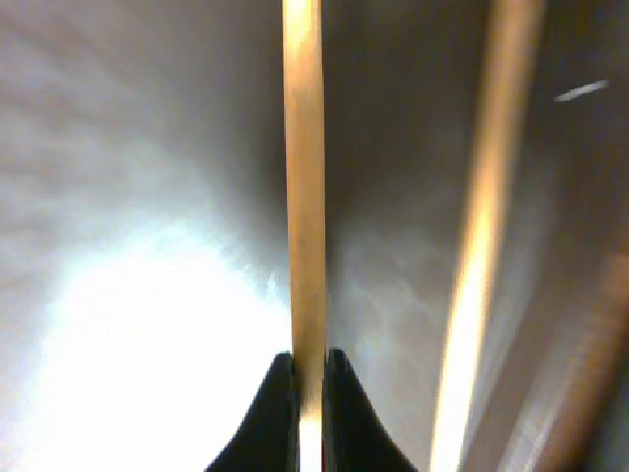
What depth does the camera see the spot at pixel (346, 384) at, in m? 0.08 meters
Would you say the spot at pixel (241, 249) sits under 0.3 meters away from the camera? yes
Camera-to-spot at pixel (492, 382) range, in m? 0.16 meters
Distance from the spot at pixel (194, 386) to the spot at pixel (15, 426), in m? 0.07 meters
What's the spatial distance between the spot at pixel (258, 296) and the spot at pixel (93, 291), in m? 0.06 meters
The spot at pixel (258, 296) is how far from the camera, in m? 0.15 meters
